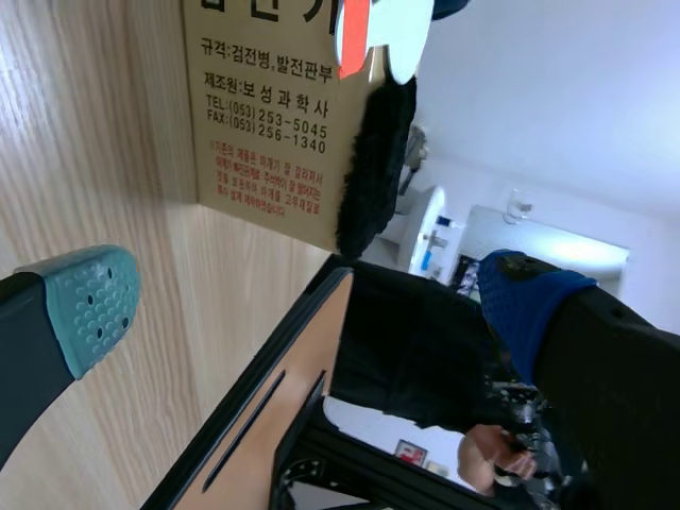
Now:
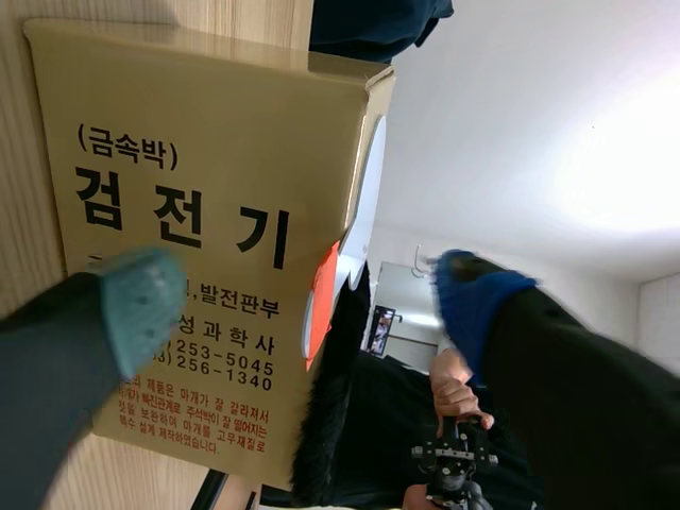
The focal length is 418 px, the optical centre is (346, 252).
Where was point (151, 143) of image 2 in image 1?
out of view
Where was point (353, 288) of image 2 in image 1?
[397, 80]
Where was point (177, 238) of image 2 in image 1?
[262, 14]
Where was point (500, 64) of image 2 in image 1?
out of view
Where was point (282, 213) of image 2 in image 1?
out of view
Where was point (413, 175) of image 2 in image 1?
[515, 110]
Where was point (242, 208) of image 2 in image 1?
out of view
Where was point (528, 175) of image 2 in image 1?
[651, 112]
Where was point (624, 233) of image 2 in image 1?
out of view
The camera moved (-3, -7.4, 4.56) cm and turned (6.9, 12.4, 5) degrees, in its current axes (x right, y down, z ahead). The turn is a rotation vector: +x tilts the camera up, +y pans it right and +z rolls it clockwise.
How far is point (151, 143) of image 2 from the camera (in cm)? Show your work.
Same point in image 1: out of view, so can't triangulate
Depth: about 12.4 cm
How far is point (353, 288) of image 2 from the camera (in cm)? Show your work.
Same point in image 1: (397, 80)
Lens distortion: small
Corrected for the turn = (397, 80) rotated by (-6.9, -12.4, -5) degrees = (293, 137)
Parallax in y = 137 - 288 = -151 px
Pixels from centre = 137 - 252 = -115 px
Depth = (focal length * move down - pixels from centre * move ahead) / parallax = (418 * (-7.4) - (-115) * 4.56) / (-151) = (-3093.2 - (-524.4)) / (-151) = -2568.8 / (-151) = 17.0 cm
